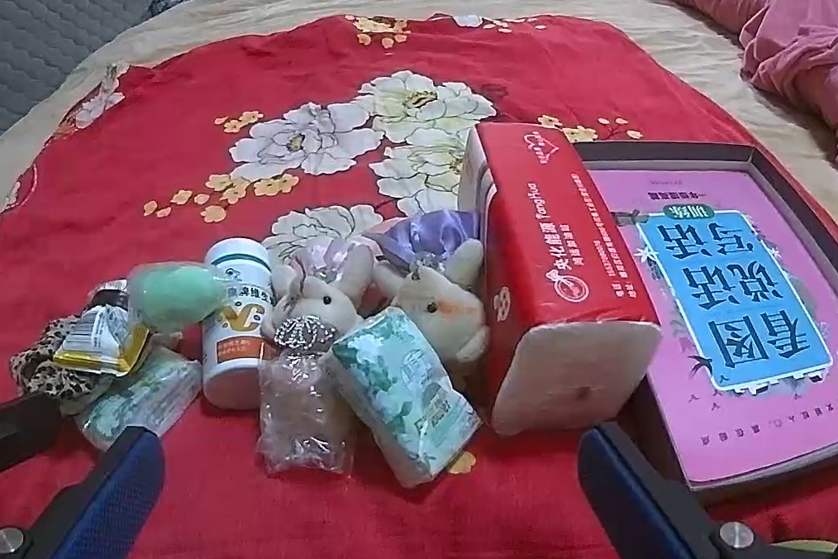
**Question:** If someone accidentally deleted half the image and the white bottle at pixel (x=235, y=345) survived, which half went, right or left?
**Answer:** right

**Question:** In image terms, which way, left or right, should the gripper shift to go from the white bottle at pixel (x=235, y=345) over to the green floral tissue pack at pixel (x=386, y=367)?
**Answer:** right

